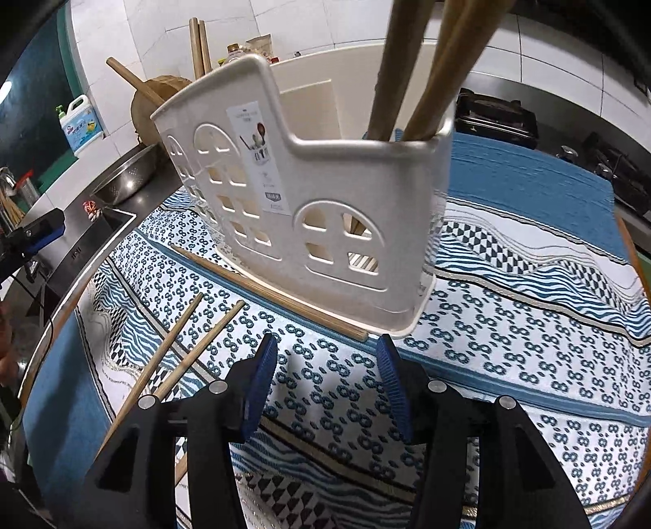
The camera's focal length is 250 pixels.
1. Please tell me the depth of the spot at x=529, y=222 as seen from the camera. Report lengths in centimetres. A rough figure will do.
18 centimetres
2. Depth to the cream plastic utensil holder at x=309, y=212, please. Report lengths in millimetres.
102 millimetres
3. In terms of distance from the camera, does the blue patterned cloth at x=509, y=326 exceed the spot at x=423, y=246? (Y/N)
Y
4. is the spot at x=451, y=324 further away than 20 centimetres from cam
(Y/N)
N
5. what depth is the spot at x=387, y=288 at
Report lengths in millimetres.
114 millimetres
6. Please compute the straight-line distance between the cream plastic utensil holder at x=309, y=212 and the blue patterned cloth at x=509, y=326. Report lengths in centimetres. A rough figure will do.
14 centimetres
